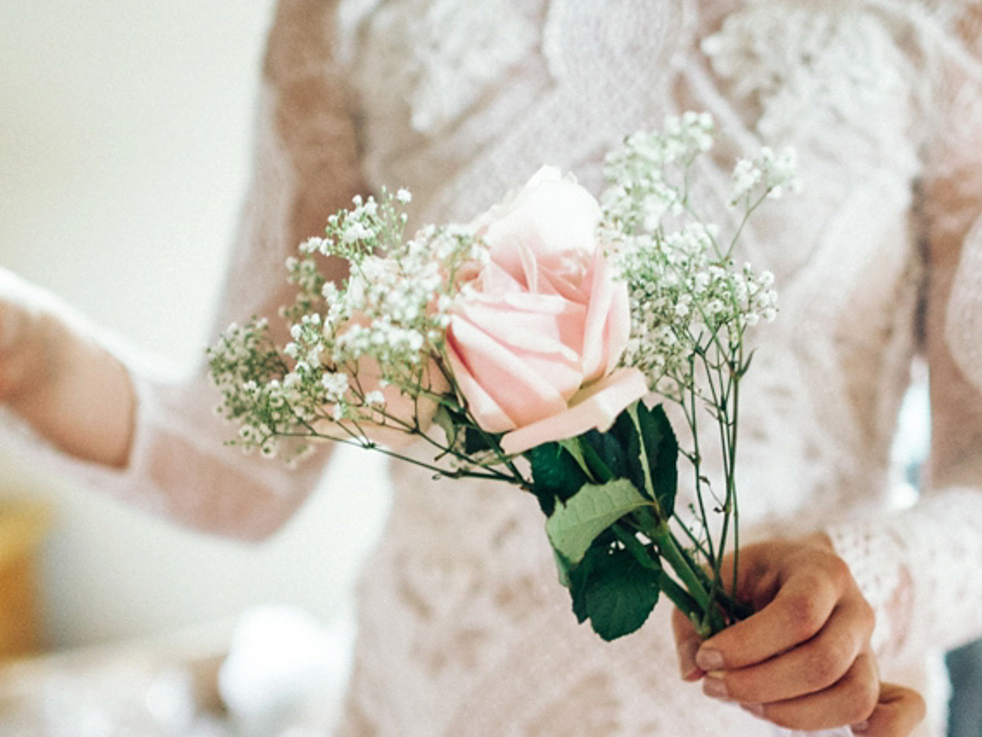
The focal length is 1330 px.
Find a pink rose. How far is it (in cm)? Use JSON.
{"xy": [542, 320], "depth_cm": 45.5}
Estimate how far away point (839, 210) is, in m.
0.649
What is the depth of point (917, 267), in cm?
67.1
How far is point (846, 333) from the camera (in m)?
0.677
